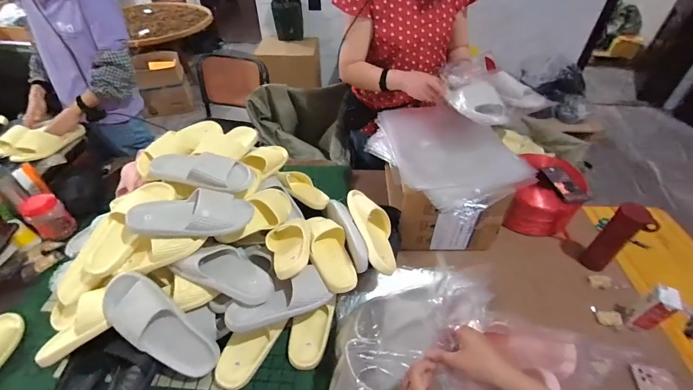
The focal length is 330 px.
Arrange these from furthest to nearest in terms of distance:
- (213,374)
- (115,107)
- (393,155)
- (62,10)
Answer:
1. (115,107)
2. (62,10)
3. (393,155)
4. (213,374)

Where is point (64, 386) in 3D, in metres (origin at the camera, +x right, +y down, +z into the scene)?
(-0.590, 0.399, 0.699)

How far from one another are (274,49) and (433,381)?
7.314ft

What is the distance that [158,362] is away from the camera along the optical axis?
705 millimetres

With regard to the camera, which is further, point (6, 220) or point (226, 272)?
point (6, 220)

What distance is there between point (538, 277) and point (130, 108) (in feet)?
4.76

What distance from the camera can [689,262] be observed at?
90.5 centimetres

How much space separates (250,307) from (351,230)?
282 millimetres

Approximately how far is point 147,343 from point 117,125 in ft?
2.95

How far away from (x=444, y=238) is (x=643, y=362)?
19.79 inches

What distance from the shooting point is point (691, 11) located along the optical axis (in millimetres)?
1879

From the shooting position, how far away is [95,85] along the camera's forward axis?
3.695ft

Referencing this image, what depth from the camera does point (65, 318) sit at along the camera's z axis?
803 millimetres

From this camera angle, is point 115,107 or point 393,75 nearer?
point 393,75

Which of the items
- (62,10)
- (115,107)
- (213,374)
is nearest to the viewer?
(213,374)

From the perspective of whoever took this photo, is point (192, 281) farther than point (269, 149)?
No

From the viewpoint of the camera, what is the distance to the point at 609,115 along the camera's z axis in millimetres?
2201

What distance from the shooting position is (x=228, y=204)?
2.483 feet

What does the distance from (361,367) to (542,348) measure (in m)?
0.30

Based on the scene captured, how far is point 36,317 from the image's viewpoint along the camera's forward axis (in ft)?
2.74

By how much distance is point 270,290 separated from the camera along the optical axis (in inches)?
28.97

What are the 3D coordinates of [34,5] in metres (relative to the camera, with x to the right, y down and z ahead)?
(-0.972, -0.591, 1.041)

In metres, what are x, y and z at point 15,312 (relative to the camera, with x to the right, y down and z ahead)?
(-0.827, 0.293, 0.836)
